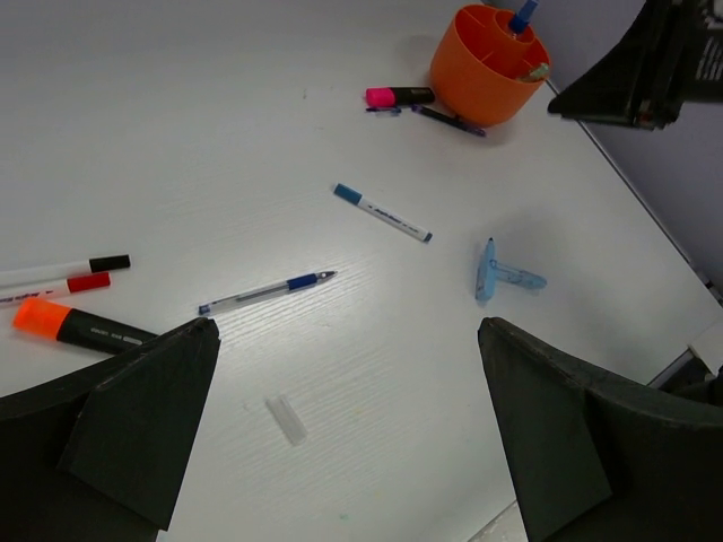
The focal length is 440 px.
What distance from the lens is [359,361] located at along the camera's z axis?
16.49 inches

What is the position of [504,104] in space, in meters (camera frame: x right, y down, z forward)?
(0.186, -0.231, 0.586)

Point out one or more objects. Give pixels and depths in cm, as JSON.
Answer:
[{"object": "blue pen", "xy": [269, 293], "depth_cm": 41.7}]

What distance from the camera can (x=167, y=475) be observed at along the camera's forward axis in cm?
11.3

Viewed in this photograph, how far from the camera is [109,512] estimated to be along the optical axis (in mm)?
88

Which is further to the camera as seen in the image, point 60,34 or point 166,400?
point 60,34

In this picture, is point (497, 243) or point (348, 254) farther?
point (497, 243)

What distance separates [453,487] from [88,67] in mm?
557

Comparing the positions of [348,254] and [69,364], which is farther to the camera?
[348,254]

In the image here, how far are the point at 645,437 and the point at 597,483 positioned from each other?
0.74 inches

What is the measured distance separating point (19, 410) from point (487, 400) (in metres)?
0.429

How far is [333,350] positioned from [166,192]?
22.3 centimetres

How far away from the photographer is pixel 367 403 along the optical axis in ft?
1.325

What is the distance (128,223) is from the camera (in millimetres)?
401

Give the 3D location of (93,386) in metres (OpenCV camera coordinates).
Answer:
(-0.054, 0.022, 0.087)

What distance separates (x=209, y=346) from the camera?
143mm

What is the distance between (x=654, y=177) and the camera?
0.727 meters

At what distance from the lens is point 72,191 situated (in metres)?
0.397
